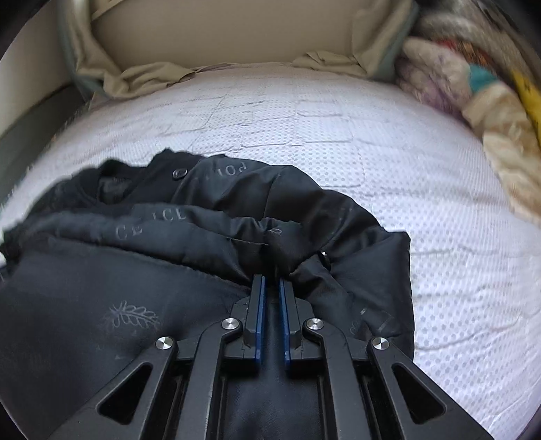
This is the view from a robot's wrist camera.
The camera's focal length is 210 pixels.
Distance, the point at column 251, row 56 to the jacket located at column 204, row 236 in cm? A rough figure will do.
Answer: 74 centimeters
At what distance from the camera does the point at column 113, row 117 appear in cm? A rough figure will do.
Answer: 43 centimeters
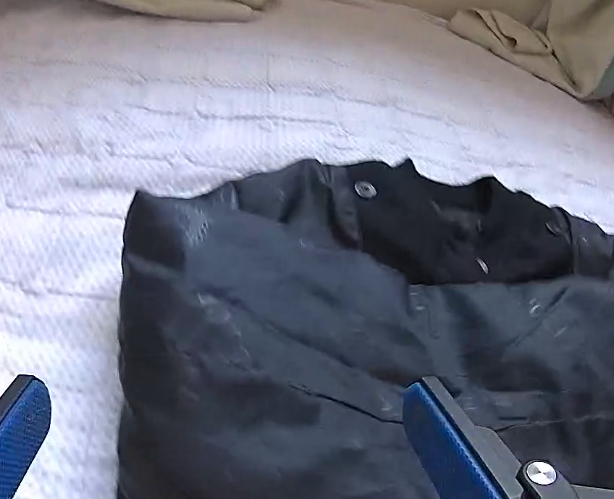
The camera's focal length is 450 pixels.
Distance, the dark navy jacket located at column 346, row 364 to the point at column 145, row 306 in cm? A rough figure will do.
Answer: 10 centimeters
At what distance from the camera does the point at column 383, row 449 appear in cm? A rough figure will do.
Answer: 19 centimeters
